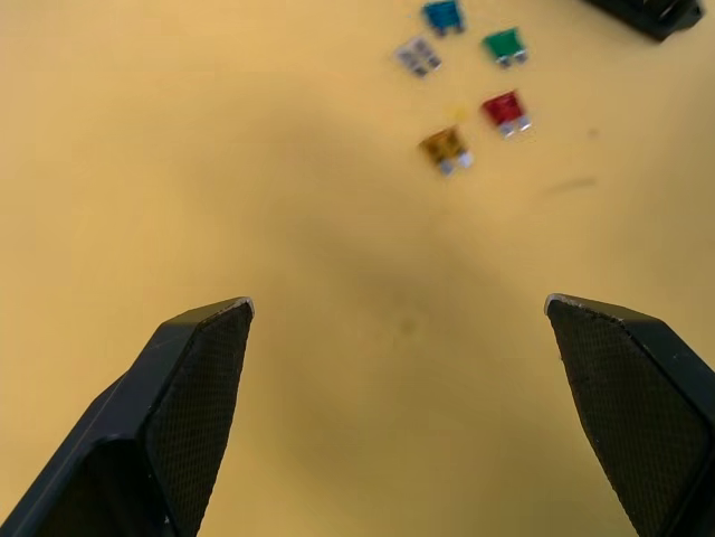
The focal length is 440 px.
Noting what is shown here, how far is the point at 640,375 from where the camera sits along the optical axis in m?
0.07

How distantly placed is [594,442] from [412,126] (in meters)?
0.14

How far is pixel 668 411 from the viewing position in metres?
0.06

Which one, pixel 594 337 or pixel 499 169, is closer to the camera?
pixel 594 337

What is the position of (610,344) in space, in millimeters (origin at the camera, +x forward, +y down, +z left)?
(77, 13, -44)

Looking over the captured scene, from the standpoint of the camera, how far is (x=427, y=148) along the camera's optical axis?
0.19 metres

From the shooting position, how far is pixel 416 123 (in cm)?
19.1

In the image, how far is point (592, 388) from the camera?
84 millimetres

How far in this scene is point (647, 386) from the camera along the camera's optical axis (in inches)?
2.64

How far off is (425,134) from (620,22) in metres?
0.13

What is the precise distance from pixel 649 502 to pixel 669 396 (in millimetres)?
19

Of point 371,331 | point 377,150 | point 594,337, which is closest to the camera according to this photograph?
point 594,337

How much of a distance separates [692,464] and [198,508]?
73 mm

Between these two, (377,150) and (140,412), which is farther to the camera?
(377,150)

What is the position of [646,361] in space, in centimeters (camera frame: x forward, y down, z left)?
(6.7, 1.4, -4.4)

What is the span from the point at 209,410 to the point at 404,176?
5.14 inches

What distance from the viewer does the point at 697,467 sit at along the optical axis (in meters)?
0.06

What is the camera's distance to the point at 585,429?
8.8 cm

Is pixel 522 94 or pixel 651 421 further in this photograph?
pixel 522 94

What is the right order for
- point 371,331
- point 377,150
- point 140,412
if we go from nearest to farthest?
point 140,412, point 371,331, point 377,150

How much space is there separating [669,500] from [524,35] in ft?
0.71

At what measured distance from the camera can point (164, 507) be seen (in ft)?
0.20

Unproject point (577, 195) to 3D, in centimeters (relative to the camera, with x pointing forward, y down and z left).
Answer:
(18.6, -3.1, -9.3)
